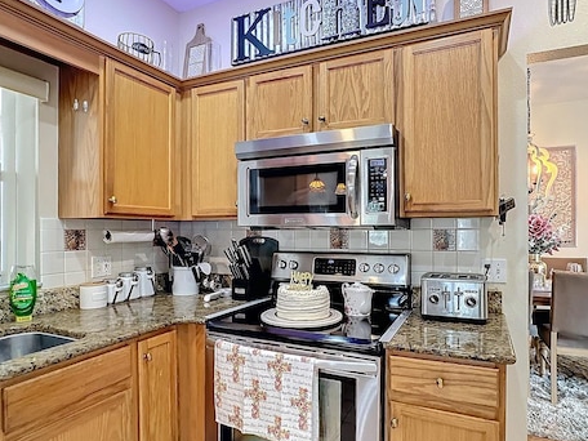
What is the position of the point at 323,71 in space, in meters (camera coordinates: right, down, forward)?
(0.15, -0.75, 1.91)

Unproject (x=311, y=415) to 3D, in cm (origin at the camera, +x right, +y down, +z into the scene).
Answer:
(7, 72, 140)

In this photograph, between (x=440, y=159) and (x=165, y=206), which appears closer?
(x=440, y=159)

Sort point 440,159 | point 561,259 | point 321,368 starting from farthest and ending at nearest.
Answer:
point 561,259, point 440,159, point 321,368

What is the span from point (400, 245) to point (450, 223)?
0.28 metres

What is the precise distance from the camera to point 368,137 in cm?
170

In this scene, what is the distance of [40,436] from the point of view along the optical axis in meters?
1.26

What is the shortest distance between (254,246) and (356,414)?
1.07 metres

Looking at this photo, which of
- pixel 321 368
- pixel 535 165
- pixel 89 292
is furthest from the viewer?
pixel 535 165

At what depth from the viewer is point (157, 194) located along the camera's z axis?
7.24 feet

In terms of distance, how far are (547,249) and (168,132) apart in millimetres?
2989

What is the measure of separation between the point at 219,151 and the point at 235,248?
0.57 m

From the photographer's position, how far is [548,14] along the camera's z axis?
5.67 feet

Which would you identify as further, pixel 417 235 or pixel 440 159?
pixel 417 235

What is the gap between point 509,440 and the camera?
5.88 ft

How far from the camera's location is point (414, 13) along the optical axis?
1942mm

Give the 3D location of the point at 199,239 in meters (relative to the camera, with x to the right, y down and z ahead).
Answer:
(-0.64, 0.13, 2.64)

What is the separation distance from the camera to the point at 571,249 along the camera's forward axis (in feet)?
14.7

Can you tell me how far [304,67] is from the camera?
6.41 feet

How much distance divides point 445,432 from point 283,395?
59 cm

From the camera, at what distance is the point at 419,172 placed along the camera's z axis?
67.2 inches

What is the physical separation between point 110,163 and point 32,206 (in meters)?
0.43

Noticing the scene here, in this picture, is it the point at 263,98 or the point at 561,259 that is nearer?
the point at 263,98
